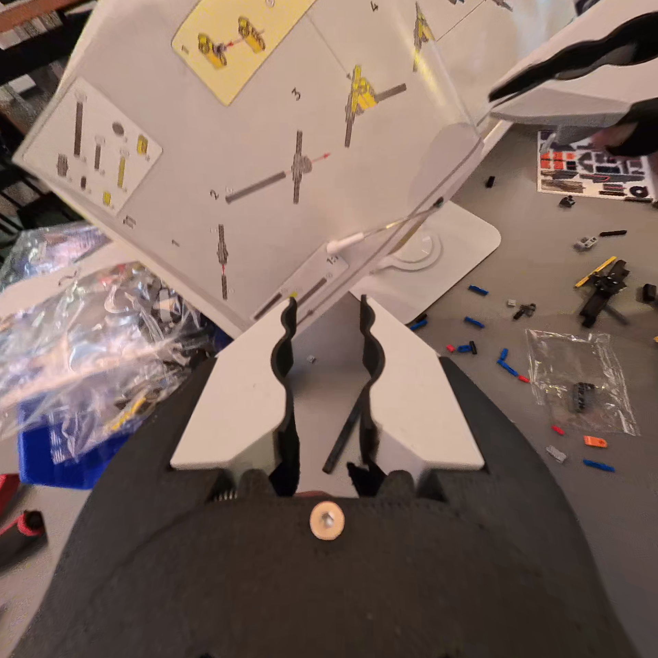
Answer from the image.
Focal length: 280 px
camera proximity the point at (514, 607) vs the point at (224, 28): the point at (514, 607)
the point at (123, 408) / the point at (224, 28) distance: 31 centimetres
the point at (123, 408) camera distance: 27 centimetres
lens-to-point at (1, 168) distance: 121 centimetres
